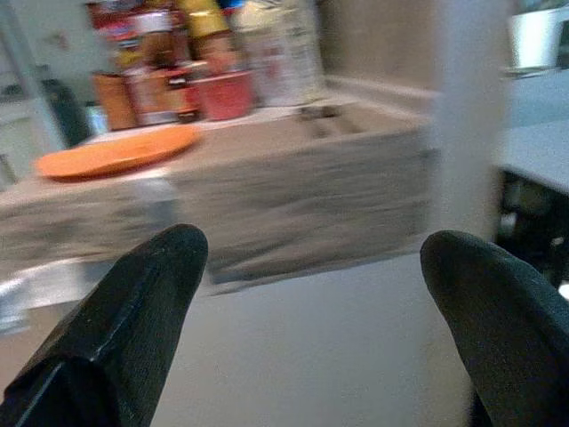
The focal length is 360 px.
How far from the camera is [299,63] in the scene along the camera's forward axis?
0.716 m

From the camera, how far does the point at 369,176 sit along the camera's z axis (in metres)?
0.469

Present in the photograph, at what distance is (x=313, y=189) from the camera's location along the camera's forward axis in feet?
1.524

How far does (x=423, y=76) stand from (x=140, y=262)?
483 mm

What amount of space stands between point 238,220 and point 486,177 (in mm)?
343

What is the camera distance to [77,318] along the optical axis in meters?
0.062

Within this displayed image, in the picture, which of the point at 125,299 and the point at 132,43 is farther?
the point at 132,43

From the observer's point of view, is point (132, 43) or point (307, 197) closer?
point (307, 197)

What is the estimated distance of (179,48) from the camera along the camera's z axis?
77.2 cm

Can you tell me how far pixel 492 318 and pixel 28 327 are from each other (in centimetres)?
55.3

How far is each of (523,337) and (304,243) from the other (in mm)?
435

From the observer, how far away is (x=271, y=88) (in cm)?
77.2

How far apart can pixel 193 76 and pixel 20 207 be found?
1.519ft

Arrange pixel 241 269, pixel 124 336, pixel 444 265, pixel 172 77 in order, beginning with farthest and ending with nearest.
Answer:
pixel 172 77, pixel 241 269, pixel 444 265, pixel 124 336

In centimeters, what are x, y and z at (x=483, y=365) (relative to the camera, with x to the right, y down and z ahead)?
(4.1, 3.2, 7.6)

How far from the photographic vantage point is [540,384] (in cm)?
6.0

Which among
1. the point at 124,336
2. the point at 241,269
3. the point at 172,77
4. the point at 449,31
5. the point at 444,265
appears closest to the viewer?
the point at 124,336

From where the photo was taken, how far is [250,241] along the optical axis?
0.477 metres

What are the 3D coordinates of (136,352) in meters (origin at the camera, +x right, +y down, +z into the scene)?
(-0.027, 0.025, 0.064)

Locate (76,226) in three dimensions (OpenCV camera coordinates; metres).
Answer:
(-0.252, 0.017, 0.430)

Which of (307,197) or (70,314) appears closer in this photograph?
(70,314)

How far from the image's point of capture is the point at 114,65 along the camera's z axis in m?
0.781

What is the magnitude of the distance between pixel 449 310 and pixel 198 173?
0.380m
